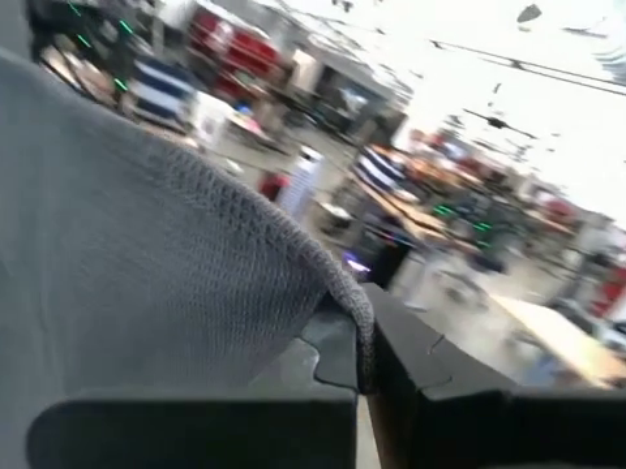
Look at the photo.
1. Would you say point x=511, y=283 sits under 3 m away from the camera? Yes or no?
no
2. Would you say point x=290, y=41 sits under 2 m away from the camera? Yes or no?
no
3. Would you say point x=373, y=328 sits under 0.046 m away from the camera? Yes or no?
no
4. Would you say point x=325, y=145 sits under 10 m away from the camera? Yes or no?
yes
